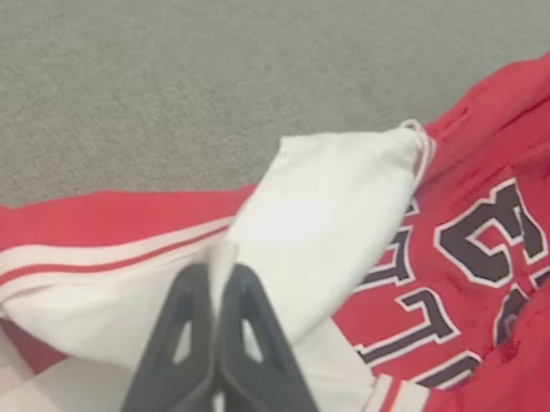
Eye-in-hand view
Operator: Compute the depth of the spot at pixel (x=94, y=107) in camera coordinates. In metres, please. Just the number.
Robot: 0.272
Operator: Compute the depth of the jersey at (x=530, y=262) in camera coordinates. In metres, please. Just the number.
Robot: 0.299
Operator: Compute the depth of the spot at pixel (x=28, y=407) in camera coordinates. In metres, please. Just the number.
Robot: 0.172
